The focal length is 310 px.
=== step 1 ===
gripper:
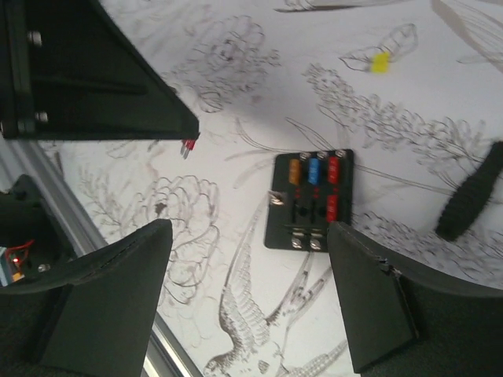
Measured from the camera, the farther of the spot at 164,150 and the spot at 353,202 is the spot at 164,150.
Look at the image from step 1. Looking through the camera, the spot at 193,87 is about 375 mm away.
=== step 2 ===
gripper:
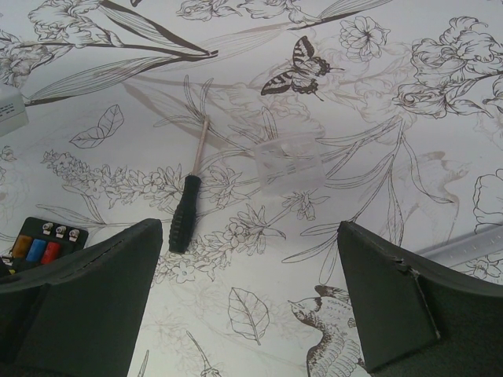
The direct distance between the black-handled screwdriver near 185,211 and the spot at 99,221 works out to 95 mm.
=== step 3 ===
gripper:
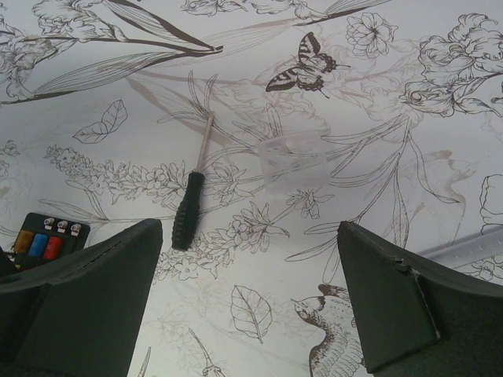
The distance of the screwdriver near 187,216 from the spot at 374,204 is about 169 mm.
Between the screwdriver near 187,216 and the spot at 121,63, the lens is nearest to the screwdriver near 187,216.
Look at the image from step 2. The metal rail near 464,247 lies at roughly 259 mm from the camera.
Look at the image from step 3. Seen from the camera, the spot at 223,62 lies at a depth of 348 mm.
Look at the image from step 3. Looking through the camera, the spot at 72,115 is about 348 mm away.
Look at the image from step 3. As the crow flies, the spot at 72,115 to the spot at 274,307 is 302 mm.
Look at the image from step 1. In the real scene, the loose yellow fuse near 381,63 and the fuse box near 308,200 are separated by 143 mm, point to point.
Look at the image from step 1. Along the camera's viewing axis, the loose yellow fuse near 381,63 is 271 mm out.
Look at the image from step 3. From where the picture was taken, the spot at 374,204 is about 278 mm away.
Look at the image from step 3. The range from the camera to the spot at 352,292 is 131 mm.
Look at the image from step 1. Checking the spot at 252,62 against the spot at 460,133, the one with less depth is the spot at 460,133.
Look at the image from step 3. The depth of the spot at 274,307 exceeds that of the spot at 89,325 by 178 mm.
